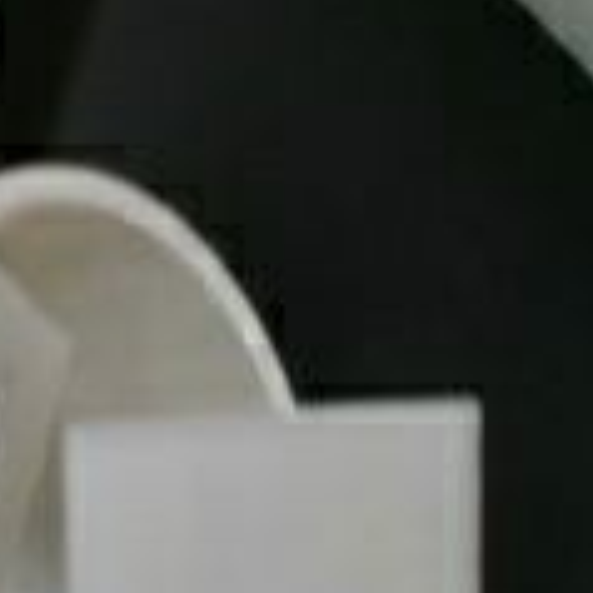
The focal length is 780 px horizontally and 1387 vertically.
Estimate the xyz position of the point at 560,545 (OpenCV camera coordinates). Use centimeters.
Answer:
(5.6, 3.0, 17.7)

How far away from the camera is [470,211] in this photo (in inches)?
6.84

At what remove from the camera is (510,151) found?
0.17 metres

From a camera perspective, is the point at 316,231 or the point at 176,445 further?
the point at 316,231

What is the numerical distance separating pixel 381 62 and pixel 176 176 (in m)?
0.05

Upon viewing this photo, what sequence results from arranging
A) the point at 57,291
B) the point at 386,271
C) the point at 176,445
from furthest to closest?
the point at 386,271, the point at 57,291, the point at 176,445

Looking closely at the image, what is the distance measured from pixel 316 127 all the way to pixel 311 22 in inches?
0.49

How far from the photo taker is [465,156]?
0.570 ft

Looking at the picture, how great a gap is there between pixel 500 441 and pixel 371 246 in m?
0.04

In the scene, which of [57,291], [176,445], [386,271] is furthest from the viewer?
[386,271]

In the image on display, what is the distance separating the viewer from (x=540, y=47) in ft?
0.58

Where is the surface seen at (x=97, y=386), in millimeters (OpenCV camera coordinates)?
(-39, 10, 153)

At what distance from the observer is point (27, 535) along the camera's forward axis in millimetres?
156

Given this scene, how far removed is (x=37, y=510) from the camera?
6.12 inches

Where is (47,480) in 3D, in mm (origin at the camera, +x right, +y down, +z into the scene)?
(-50, 21, 155)

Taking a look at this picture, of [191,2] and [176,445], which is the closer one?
[176,445]

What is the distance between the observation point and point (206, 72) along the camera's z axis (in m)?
0.17

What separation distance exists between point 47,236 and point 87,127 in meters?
0.02

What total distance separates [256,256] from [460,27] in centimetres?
5.1

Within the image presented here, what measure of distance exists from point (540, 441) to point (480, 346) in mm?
17

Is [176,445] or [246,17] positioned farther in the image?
[246,17]

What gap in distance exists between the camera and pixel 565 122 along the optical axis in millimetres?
176

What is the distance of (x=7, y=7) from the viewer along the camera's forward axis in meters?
0.16
